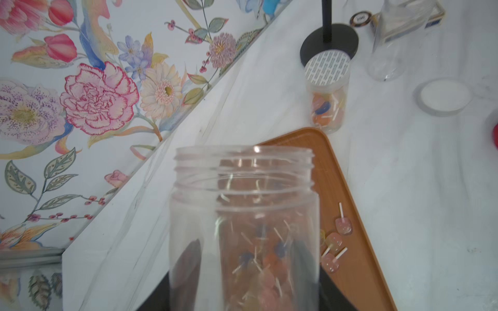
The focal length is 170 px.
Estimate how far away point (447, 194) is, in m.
0.224
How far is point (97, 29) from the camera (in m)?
0.317
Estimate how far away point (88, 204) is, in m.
0.496
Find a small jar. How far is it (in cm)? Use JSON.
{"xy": [327, 68], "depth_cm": 22.1}
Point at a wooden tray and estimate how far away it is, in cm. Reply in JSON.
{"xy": [358, 277], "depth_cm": 22.6}
